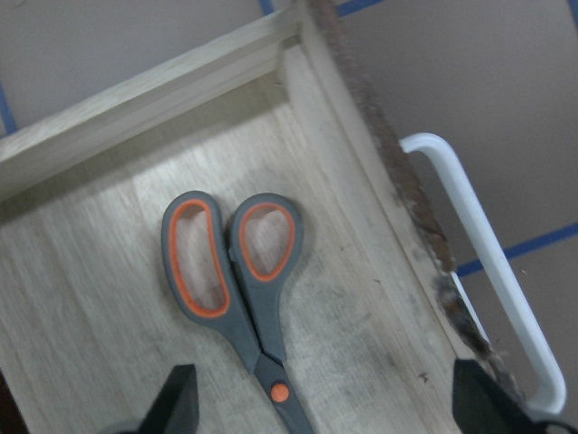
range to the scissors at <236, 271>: 9.2 inches
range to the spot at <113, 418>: 8.9 inches
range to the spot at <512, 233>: 13.9 inches
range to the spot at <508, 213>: 13.9 inches
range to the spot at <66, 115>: 7.0 inches
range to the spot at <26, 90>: 13.8 inches
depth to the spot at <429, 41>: 13.7 inches
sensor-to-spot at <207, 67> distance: 7.3 inches
